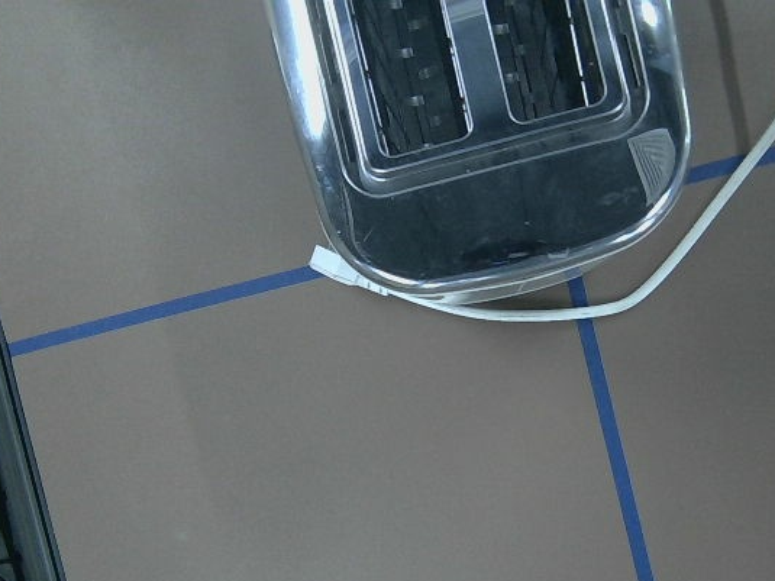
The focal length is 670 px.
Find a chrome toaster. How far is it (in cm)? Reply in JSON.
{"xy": [494, 144], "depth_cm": 26.0}
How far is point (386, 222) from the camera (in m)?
0.267
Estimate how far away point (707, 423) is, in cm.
43.6
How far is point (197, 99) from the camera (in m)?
0.460
